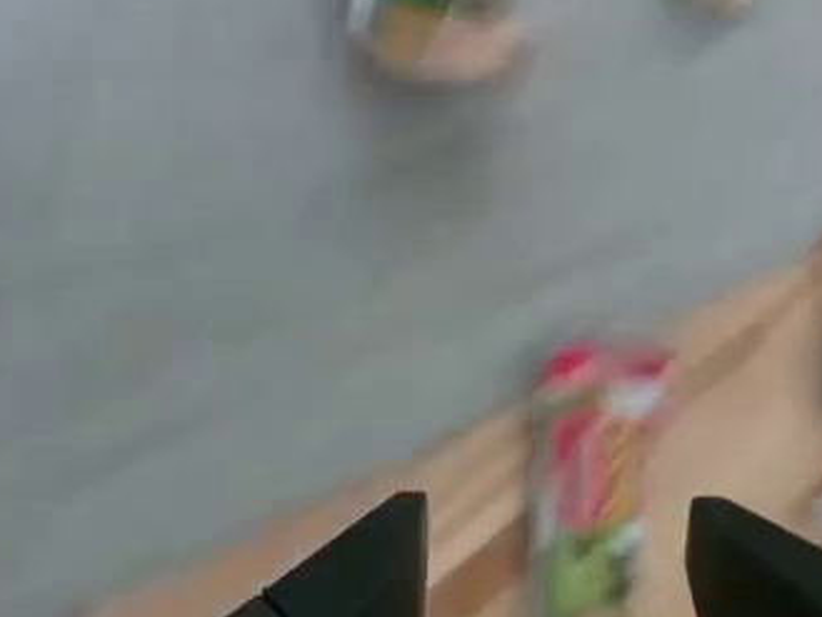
Looking through the wrist camera, the vertical separation between the gripper's forward line and the red-ended bar located at (583,593) is 7cm down.
Along the tool axis, the red-ended bar located at (583,593) sits beyond the tool tip by 9cm.
Relative to the end effector, the red-ended bar located at (583,593) falls on the right.
